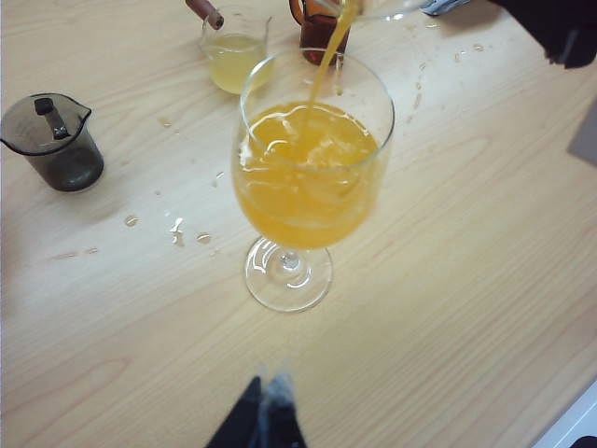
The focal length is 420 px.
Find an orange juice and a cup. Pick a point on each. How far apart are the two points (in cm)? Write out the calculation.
Orange juice: at (313, 201), depth ≈ 18.7 cm
Cup: at (233, 47), depth ≈ 42.9 cm
Difference in the image plane ≈ 18.6 cm
Depth difference = 42.9 - 18.7 = 24.2 cm
Distance = sqrt(difference in the image plane^2 + depth difference^2) = sqrt(18.6^2 + 24.2^2) = 30.5 cm
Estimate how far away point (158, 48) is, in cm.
44.3
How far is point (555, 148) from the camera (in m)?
0.439
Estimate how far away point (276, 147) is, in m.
0.210
